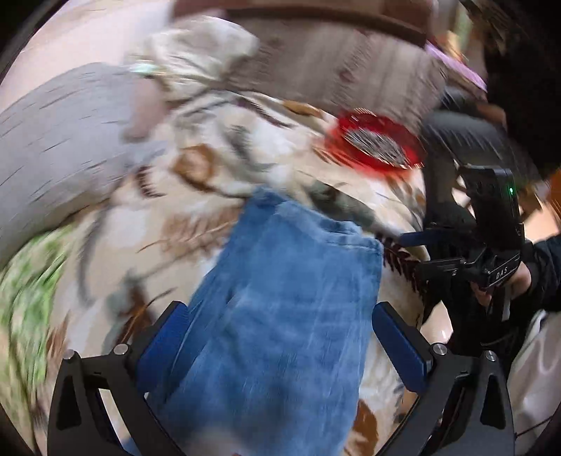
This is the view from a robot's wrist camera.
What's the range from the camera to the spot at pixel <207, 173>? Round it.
36 cm.
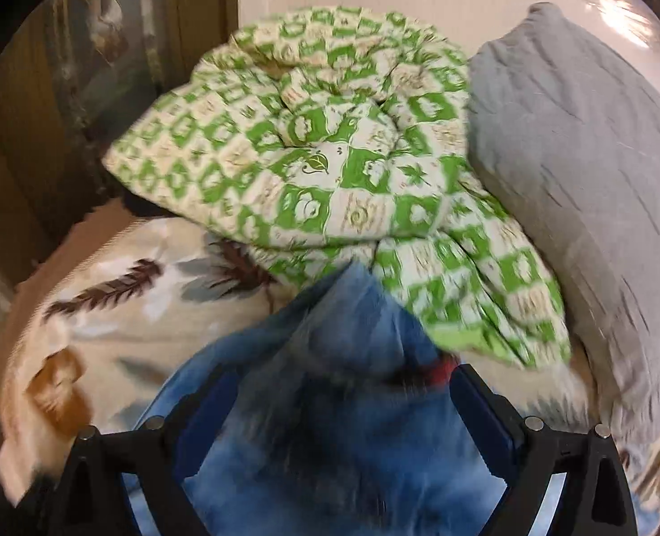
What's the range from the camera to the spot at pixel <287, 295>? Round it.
27 cm.
